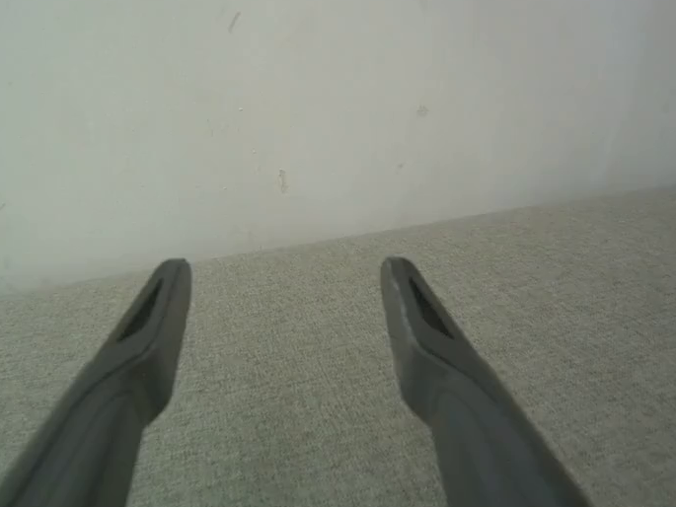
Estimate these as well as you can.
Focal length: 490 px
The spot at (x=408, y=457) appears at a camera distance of 0.17 metres.
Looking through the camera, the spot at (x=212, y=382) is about 0.21 metres away.
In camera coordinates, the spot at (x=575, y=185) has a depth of 0.49 metres.
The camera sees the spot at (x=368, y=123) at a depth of 0.41 metres.
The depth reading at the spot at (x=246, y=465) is 0.17 metres.
